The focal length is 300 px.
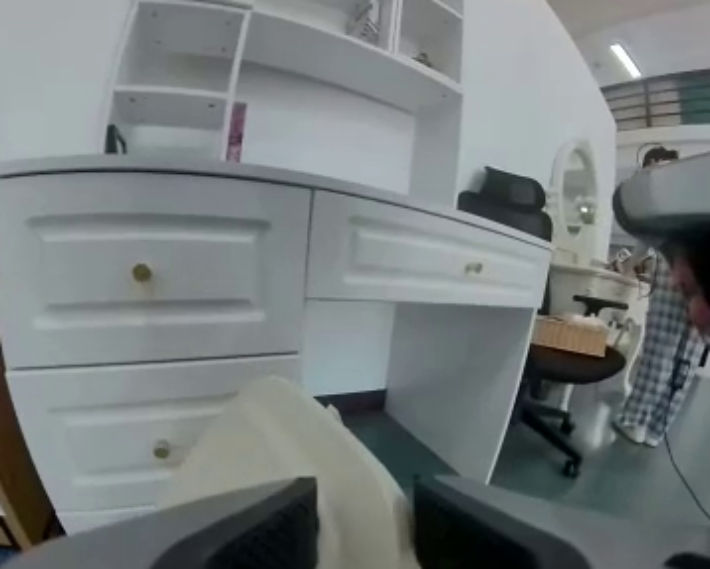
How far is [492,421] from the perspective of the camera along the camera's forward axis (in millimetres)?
751

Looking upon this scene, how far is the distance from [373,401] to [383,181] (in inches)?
34.08

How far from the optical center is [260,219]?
347 millimetres

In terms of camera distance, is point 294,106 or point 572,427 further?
point 572,427

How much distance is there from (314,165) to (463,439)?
1011 mm

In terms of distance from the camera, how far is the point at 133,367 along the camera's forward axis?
29.3 centimetres

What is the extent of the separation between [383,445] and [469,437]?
0.30 m

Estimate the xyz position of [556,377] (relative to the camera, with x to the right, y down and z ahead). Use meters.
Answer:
(0.594, 0.258, 0.744)

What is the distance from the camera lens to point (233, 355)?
348mm

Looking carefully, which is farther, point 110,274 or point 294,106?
point 294,106

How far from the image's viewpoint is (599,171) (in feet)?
5.93

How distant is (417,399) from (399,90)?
1.09 m

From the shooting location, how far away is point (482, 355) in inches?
31.98

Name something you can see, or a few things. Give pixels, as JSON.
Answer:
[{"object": "lid", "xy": [322, 504]}]

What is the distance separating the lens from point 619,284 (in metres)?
1.16

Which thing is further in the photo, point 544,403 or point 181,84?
point 544,403

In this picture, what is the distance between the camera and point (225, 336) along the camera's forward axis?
341mm

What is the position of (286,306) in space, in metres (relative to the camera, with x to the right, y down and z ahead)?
(-0.087, 0.027, 0.373)
